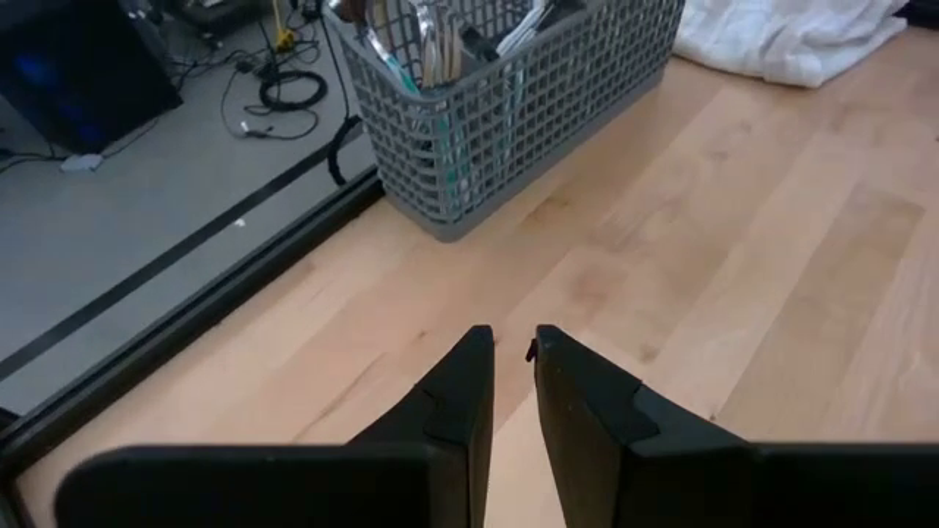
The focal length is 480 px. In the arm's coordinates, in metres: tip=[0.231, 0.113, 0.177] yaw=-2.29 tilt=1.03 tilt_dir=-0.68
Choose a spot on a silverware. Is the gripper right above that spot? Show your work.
Silverware: at (439, 35)
Going straight down, the gripper lands at: (513, 523)
Gap right in the picture ≈ -0.029 m
Gap up in the picture ≈ 0.190 m
Picture right, in the arm's axes = (cos(yaw), sin(yaw)) = (cos(-2.29), sin(-2.29)) = (-0.659, -0.752)
Picture up, in the arm's axes = (-sin(yaw), cos(yaw)) = (0.752, -0.659)
Move = gap right · picture right + gap up · picture up = -0.029 · (-0.659, -0.752) + 0.190 · (0.752, -0.659) = (0.162, -0.103) m
New position = tip + move = (0.231, 0.113) + (0.162, -0.103) = (0.393, 0.010) m
Distance to move = √(0.162² + (-0.103)²) = 0.192 m
Lined up (within 0.02 m)? 0.192 ≥ 0.02, so no
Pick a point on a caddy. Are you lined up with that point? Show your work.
Caddy: at (499, 109)
Going straight down, the gripper lands at: (513, 523)
Gap right in the picture ≈ 0.002 m
Gap up in the picture ≈ 0.236 m
Picture right, in the arm's axes = (cos(yaw), sin(yaw)) = (cos(-2.29), sin(-2.29)) = (-0.659, -0.752)
Picture up, in the arm's axes = (-sin(yaw), cos(yaw)) = (0.752, -0.659)
Move = gap right · picture right + gap up · picture up = 0.002 · (-0.659, -0.752) + 0.236 · (0.752, -0.659) = (0.176, -0.157) m
New position = tip + move = (0.231, 0.113) + (0.176, -0.157) = (0.407, -0.044) m
Distance to move = √(0.176² + (-0.157)²) = 0.236 m
Lined up (within 0.02 m)? 0.236 ≥ 0.02, so no
